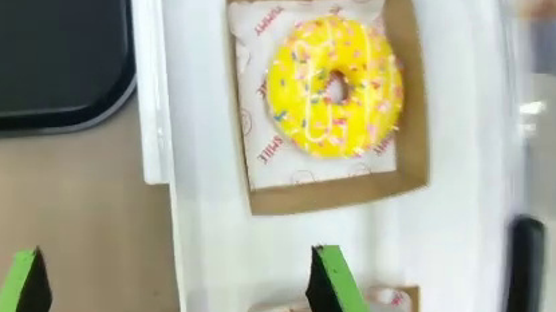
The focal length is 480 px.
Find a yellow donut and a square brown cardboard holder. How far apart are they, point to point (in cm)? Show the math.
Yellow donut: pixel (326, 47), depth ≈ 29.3 cm
Square brown cardboard holder: pixel (296, 198), depth ≈ 31.1 cm
Difference across the image ≈ 9.9 cm
Depth difference = 31.1 - 29.3 = 1.8 cm
Total distance = √(difference across the image² + depth difference²) = √(9.9² + 1.8²) = 10.1 cm
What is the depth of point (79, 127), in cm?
30.7
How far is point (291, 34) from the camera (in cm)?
30.4
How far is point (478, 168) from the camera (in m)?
0.349
